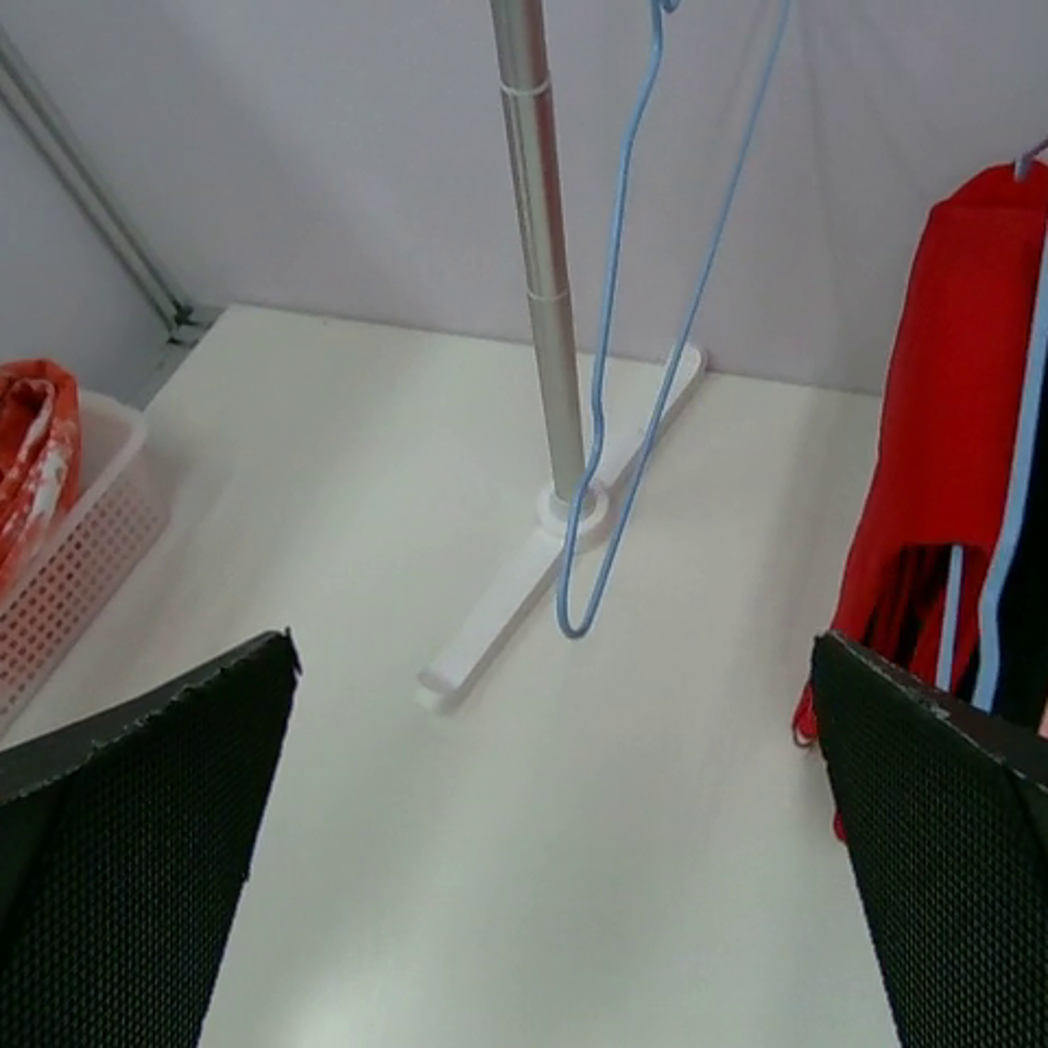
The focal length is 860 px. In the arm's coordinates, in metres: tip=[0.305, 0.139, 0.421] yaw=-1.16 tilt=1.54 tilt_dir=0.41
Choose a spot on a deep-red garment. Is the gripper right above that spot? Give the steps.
Deep-red garment: at (953, 391)
Going straight down, the gripper lands at: (683, 1026)
Offset right in the image ~ 0.136 m
Offset up in the image ~ 0.169 m
Image right, in the arm's axes = (cos(yaw), sin(yaw)) = (cos(-1.16), sin(-1.16)) = (0.399, -0.917)
Image up, in the arm's axes = (-sin(yaw), cos(yaw)) = (0.917, 0.399)
Move = offset right * image right + offset up * image up = 0.136 * (0.399, -0.917) + 0.169 * (0.917, 0.399) = (0.209, -0.057) m
Target = tip + move = (0.305, 0.139) + (0.209, -0.057) = (0.514, 0.082) m
Distance to move = sqrt(0.209**2 + (-0.057)**2) = 0.217 m
Lined up (within 0.02 m)? 0.217 >= 0.02, so no
